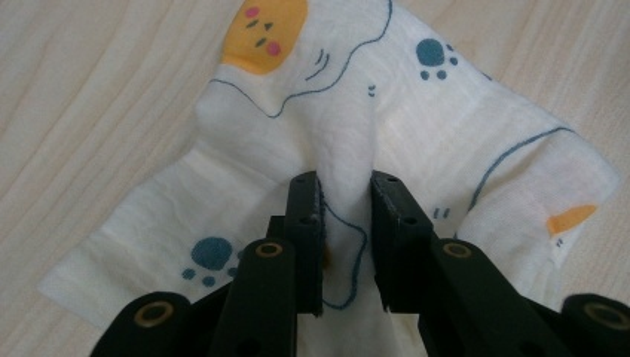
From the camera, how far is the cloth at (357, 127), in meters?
0.095 m
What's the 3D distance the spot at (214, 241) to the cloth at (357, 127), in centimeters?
5.4 cm
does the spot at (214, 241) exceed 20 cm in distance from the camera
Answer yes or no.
No
